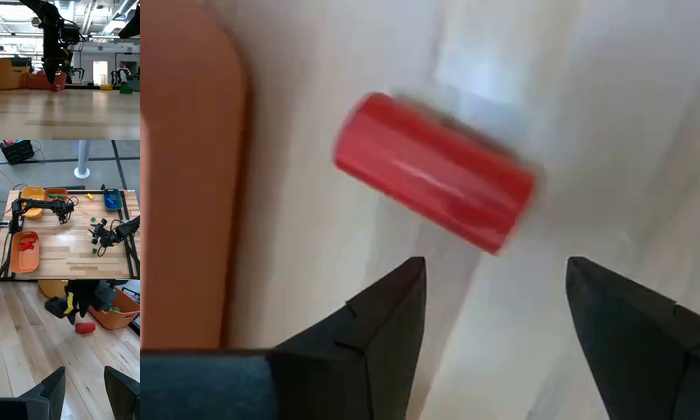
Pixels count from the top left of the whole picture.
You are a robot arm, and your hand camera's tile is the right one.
1. How wide do my fingers need to spread to hold the red cylinder block seen at x=433, y=188?
A: 28 mm B: 85 mm C: 49 mm
A
2. How long would the red cylinder block seen at x=433, y=188 be if I held it up to a ruler?
A: 59 mm B: 128 mm
A
3. distance from camera to the red cylinder block seen at x=433, y=188?
A: 112 mm B: 75 mm
A
